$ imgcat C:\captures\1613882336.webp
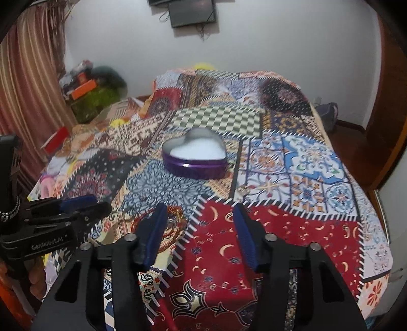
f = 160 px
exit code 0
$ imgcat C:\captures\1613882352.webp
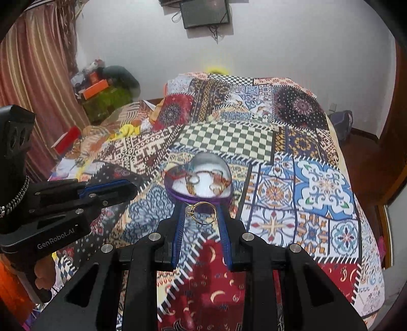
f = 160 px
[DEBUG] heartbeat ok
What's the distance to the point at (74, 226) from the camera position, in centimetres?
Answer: I'd estimate 7.7 centimeters.
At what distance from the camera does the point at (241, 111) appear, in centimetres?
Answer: Looks like 51.0 centimeters.
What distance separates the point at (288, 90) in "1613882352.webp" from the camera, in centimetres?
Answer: I'd say 57.3 centimeters.
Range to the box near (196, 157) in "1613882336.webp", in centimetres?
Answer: 23.3 centimeters from the camera.
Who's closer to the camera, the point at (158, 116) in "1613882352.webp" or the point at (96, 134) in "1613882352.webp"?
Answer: Should be the point at (158, 116) in "1613882352.webp".
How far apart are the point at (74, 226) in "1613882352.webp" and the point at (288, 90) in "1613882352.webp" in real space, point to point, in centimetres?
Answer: Looks like 80.7 centimeters.
